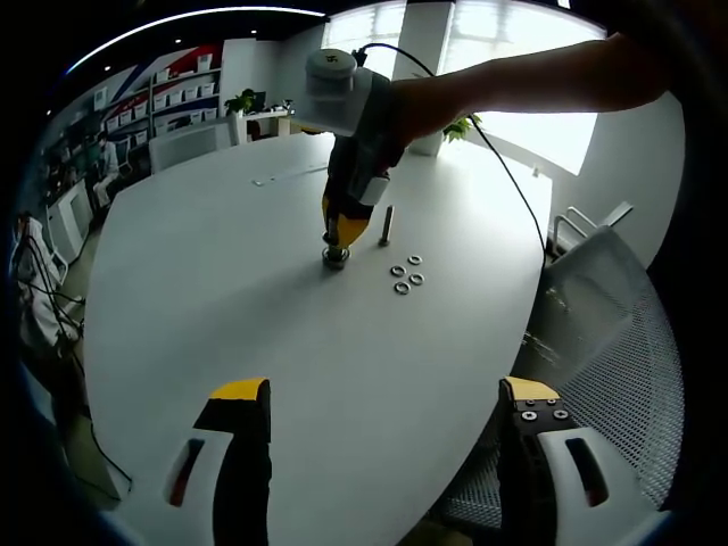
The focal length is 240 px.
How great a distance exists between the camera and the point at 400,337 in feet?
0.77

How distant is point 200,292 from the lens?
23.4 cm

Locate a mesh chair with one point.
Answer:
(603, 329)

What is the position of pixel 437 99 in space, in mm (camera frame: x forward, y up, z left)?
(164, 158, -54)

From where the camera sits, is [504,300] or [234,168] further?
[234,168]

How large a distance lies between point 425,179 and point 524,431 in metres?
0.68

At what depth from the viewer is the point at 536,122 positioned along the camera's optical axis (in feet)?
5.35

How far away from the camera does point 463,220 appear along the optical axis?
1.518 feet

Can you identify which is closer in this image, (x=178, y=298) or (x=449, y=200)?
(x=178, y=298)

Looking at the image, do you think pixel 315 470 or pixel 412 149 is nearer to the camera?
pixel 315 470

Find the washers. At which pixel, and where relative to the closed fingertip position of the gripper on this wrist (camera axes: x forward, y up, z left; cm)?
(398, 270), offset (19.5, 7.0, -2.6)

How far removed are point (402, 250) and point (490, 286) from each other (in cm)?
13.8

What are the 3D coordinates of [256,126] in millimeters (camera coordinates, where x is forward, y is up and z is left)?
(2616, 2162, 1695)

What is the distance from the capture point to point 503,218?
51.7 centimetres

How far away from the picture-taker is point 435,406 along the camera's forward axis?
18.2cm

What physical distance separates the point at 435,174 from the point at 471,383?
66.4 centimetres

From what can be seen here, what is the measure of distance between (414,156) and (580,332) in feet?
2.72

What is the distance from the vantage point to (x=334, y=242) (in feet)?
0.92

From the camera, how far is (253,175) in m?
0.53
